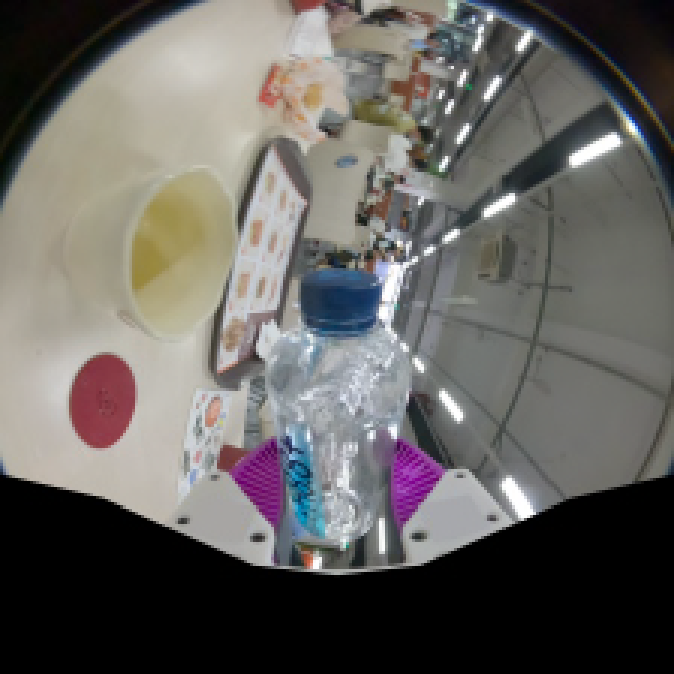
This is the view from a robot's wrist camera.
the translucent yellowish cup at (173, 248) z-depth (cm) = 15
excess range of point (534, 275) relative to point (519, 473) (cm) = 63
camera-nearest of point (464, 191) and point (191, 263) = point (191, 263)
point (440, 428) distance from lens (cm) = 521
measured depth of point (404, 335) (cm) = 795
